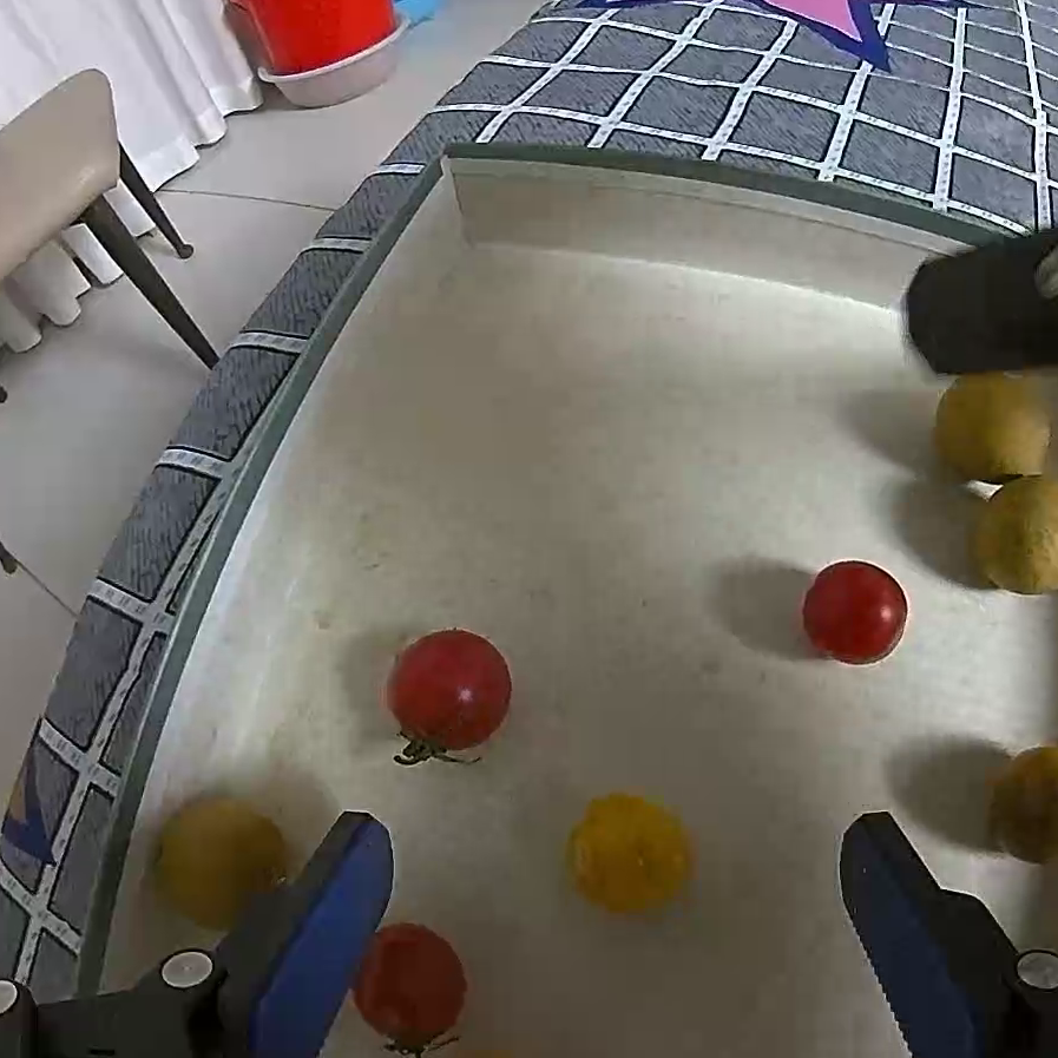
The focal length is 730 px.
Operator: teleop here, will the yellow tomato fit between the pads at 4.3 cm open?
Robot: Yep
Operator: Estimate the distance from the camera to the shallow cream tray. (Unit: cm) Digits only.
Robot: 17.1
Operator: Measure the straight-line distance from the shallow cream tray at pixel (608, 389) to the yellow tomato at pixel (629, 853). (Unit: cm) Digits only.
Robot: 11.0
